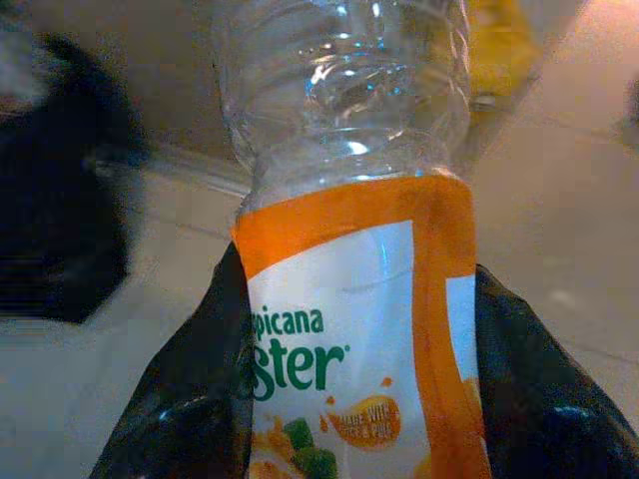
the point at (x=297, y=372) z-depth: 0.068m.
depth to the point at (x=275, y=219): 0.069m.
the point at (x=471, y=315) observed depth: 0.069m.
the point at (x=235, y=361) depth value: 0.063m.
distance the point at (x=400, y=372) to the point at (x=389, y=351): 0.004m.
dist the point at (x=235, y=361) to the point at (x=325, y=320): 0.016m.
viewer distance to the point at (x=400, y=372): 0.066m.
